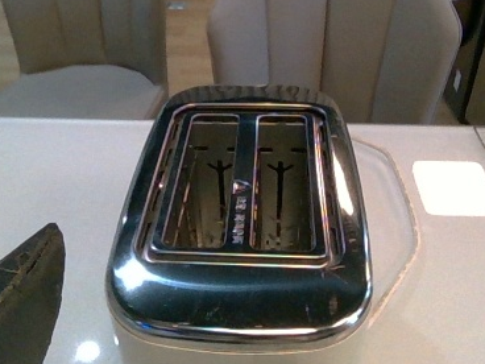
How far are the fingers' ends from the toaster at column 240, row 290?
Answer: 194 mm
